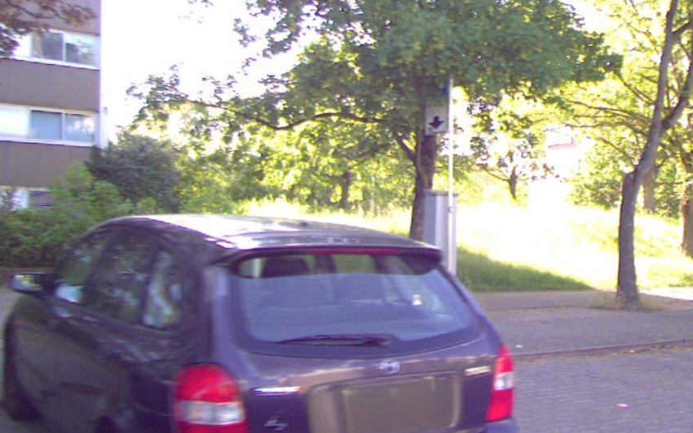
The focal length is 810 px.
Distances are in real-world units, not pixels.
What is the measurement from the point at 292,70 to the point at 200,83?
77.2 inches

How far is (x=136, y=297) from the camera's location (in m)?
3.52

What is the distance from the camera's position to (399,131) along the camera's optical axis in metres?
16.4

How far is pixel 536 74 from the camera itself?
10447mm

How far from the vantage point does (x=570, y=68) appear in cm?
1019

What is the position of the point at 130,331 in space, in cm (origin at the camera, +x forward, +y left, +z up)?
(336, 88, -45)

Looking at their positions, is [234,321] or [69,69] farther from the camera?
[69,69]

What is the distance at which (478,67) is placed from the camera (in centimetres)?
1161

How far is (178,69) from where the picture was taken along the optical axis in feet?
58.2

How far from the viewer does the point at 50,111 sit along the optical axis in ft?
104

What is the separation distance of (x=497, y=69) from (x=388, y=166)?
32.6 m

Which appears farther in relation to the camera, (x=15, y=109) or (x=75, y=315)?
(x=15, y=109)

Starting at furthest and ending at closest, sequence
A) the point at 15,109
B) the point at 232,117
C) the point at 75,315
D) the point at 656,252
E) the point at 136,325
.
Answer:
the point at 15,109
the point at 656,252
the point at 232,117
the point at 75,315
the point at 136,325

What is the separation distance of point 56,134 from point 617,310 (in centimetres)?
2537

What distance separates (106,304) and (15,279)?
1.16 metres

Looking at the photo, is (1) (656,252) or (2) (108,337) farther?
(1) (656,252)

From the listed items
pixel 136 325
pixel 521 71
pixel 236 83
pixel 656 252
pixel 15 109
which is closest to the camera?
pixel 136 325

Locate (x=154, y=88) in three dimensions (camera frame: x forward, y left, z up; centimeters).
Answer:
(1671, 385, 249)

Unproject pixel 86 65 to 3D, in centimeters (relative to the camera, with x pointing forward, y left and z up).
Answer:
(3202, 993, 560)

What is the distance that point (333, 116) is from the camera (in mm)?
18207

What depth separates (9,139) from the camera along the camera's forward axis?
30660 mm

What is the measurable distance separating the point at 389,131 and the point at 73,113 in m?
19.1

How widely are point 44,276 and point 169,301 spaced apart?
1.86 metres
